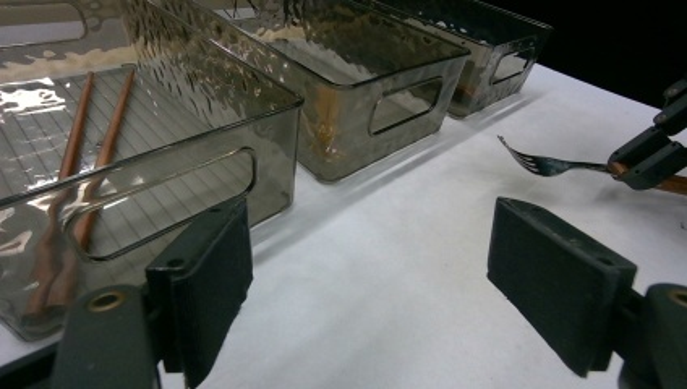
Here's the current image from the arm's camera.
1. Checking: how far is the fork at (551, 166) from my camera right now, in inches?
10.7 inches
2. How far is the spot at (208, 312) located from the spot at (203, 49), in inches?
8.8 inches
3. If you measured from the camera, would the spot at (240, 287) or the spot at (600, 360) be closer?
the spot at (600, 360)
